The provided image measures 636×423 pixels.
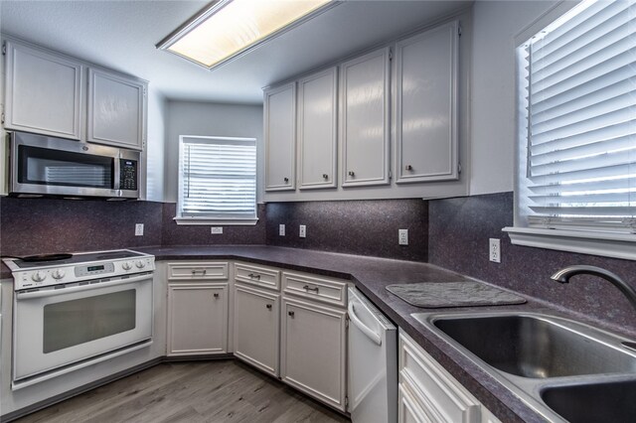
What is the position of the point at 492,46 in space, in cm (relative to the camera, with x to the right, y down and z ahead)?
(85, -81, 146)

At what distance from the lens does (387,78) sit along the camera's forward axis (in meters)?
1.92

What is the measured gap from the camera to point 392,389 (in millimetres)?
1127

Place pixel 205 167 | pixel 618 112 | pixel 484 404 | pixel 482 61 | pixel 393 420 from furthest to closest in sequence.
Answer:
pixel 205 167, pixel 482 61, pixel 393 420, pixel 618 112, pixel 484 404

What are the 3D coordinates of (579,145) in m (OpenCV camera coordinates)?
(0.90, -0.23, 1.03)

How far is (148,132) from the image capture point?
2648 mm

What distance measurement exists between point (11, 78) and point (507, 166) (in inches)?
115

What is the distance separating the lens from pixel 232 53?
2045mm

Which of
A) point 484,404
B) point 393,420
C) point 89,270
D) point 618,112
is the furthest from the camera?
point 89,270

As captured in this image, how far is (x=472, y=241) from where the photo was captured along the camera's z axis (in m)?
1.61

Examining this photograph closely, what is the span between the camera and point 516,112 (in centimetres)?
131

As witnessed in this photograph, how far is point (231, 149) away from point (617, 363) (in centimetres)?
304

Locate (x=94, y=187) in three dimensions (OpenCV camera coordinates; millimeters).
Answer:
(-1666, -182, 2230)

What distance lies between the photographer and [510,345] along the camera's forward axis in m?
1.04

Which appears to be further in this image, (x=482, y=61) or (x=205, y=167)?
(x=205, y=167)

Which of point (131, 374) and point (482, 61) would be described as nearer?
point (482, 61)

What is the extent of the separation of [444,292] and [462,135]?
34.6 inches

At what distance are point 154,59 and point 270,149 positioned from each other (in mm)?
1067

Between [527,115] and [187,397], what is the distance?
2.53 metres

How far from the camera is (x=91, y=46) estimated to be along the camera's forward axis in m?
2.04

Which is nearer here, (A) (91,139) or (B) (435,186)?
(B) (435,186)

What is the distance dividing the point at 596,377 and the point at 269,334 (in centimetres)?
186

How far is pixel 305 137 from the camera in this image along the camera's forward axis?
2373 mm
